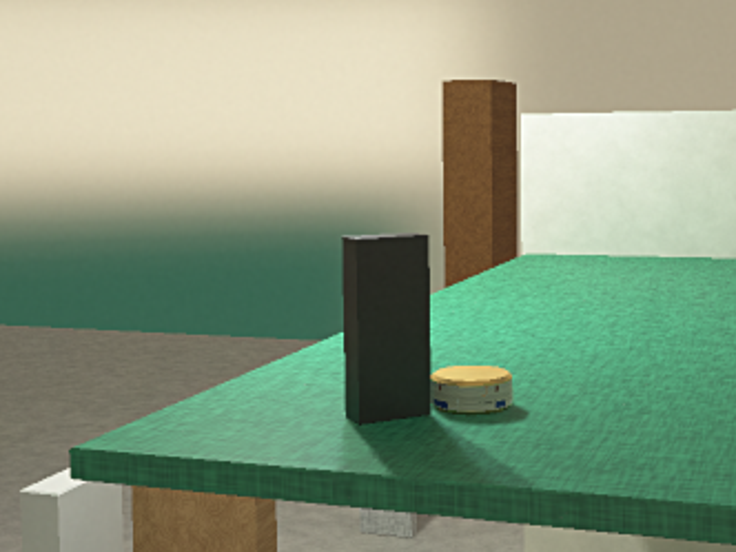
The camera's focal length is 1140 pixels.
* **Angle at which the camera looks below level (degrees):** 7
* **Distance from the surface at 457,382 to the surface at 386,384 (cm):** 7.3
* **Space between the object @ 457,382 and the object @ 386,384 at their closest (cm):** 1.1
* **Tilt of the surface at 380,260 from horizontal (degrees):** 90
